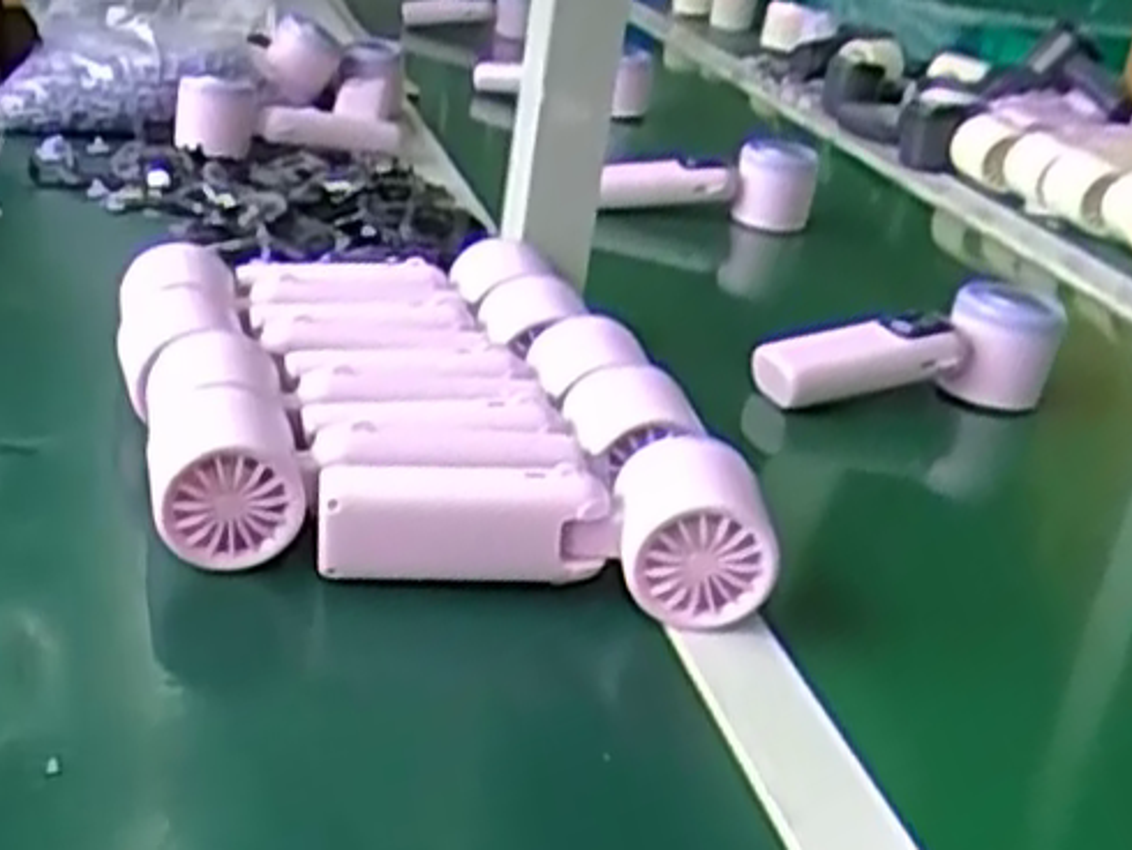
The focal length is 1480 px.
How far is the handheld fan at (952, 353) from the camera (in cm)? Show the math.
Opposite edges: (757, 345), (1059, 347)
Real size ≈ 15.7 cm
Size in pixels = √((1059 − 757)² + (347 − 345)²) = 302 px
Distance = focal length × real size / size in pixels = 1480 × 15.7 / 302 = 76.9 cm
